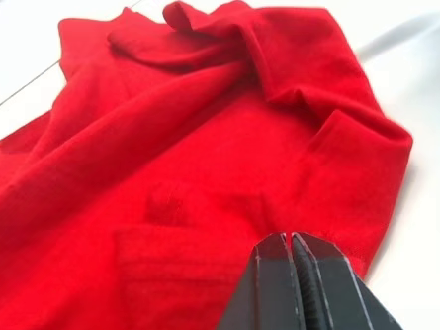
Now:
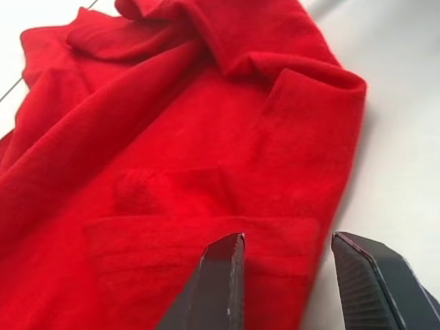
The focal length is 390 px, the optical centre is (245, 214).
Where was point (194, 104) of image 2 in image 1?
[236, 125]
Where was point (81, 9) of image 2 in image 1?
[125, 9]
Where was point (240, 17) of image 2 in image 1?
[295, 50]
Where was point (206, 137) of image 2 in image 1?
[247, 161]
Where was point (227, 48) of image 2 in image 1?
[278, 77]
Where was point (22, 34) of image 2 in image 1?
[61, 21]
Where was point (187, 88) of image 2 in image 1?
[231, 108]
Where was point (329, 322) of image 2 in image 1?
out of view
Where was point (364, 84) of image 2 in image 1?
[411, 138]
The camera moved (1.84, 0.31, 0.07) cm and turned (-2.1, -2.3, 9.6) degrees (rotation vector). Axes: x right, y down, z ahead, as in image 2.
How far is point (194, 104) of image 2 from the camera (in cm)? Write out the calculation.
Match in image 1: (236, 125)
Lens distortion: small
Without the rotation = (236, 125) rotated by (2.1, 2.3, -9.6) degrees = (236, 111)
Disparity in x = 236 - 194 = 42 px
Pixels from centre = 236 - 245 = -9 px
Depth = (focal length * move right - pixels from centre * move ahead) / disparity = (390 * 1.84 - (-9) * 0.07) / 42 = (717.6 - (-0.63)) / 42 = 718.23 / 42 = 17.1 cm
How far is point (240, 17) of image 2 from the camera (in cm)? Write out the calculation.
Match in image 1: (295, 50)
Lens distortion: small
Without the rotation = (295, 50) rotated by (2.1, 2.3, -9.6) degrees = (282, 25)
Disparity in x = 282 - 240 = 42 px
Pixels from centre = 282 - 245 = 37 px
Depth = (focal length * move right - pixels from centre * move ahead) / disparity = (390 * 1.84 - 37 * 0.07) / 42 = (717.6 - 2.59) / 42 = 715.01 / 42 = 17.0 cm
